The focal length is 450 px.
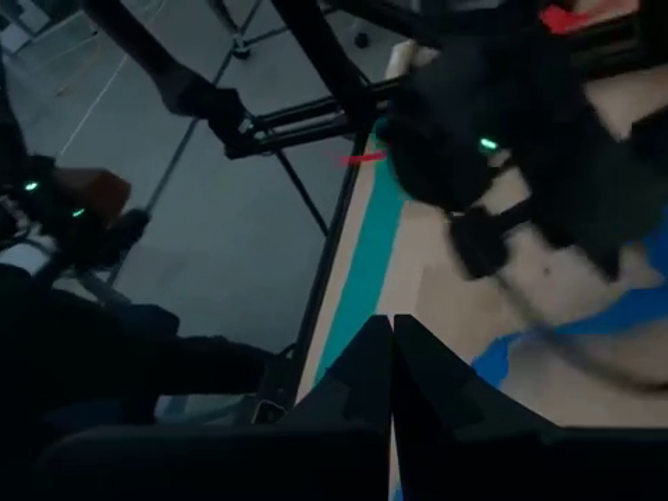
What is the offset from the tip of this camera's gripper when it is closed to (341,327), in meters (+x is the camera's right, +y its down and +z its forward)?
(-0.005, 0.065, 0.383)

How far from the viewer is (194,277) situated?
1.927 m

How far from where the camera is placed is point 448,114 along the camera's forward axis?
0.692ft

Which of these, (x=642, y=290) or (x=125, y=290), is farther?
(x=125, y=290)

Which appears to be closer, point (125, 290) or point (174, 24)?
point (125, 290)

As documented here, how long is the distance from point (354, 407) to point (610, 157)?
237 mm

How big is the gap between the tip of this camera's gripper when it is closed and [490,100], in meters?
0.159

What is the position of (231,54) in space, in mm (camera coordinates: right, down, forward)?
(-658, -1260, 2910)

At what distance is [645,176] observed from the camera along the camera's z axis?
225 mm

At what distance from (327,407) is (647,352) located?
36.8cm

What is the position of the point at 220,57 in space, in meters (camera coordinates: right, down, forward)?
(-0.746, -1.269, 2.975)

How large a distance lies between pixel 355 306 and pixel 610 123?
1.079 ft

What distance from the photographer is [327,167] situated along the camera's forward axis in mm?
1742

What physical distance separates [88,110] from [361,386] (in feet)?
13.613

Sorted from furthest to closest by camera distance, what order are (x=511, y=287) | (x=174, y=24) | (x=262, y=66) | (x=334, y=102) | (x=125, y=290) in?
(x=174, y=24)
(x=262, y=66)
(x=125, y=290)
(x=334, y=102)
(x=511, y=287)

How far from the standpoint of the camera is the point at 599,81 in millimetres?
489

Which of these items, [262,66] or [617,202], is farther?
[262,66]

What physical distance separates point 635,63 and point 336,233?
0.380 metres

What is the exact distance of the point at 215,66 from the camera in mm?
2932

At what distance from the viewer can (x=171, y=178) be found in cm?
246.7

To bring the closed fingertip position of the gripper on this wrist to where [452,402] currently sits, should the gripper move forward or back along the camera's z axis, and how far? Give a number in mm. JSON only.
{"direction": "back", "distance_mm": 46}

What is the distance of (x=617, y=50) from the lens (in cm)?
48.5

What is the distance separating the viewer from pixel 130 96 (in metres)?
3.441

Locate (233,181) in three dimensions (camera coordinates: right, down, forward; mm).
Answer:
(-479, -328, 2156)

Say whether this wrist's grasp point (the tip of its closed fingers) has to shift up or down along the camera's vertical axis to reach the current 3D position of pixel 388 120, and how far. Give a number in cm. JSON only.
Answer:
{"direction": "up", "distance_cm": 8.8}

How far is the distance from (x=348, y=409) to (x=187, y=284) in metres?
1.965

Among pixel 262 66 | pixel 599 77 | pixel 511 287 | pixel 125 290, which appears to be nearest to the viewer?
pixel 511 287
